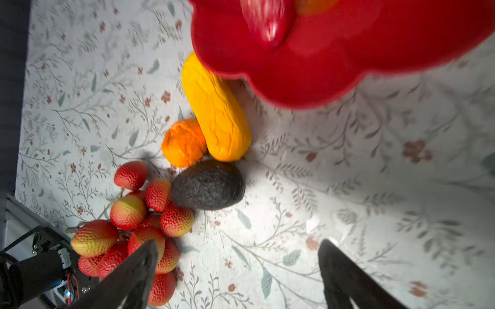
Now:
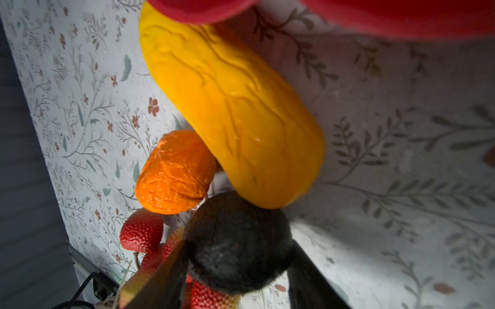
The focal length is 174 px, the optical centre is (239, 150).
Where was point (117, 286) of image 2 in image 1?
[65, 239]
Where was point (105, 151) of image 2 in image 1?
[109, 115]
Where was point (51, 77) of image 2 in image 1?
[74, 45]
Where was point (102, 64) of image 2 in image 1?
[134, 57]
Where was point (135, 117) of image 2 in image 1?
[149, 99]
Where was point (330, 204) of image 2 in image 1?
[253, 172]
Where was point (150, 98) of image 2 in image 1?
[165, 91]
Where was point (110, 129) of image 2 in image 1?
[121, 101]
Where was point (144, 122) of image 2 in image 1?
[155, 104]
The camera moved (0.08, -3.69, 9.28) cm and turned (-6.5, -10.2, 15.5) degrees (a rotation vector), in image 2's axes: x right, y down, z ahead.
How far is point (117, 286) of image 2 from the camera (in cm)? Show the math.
In image 1: (65, 239)
Lens distortion: small, but non-square pixels can throw off triangulation
Depth by eye ≈ 32.7 cm
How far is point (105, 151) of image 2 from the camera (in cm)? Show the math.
In image 1: (109, 115)
Lens distortion: small
Corrected for the turn = (109, 115) rotated by (6.5, 10.2, -15.5) degrees = (144, 128)
Parallax in x = 144 − 105 = 39 px
Pixels from centre = 144 − 239 = -95 px
Depth = (focal length × move right − pixels from centre × move ahead) ÷ parallax = (174 × 0.08 − (-95) × 9.28) ÷ 39 = (13.92 − (-881.6)) ÷ 39 = 895.52 ÷ 39 = 23.0 cm
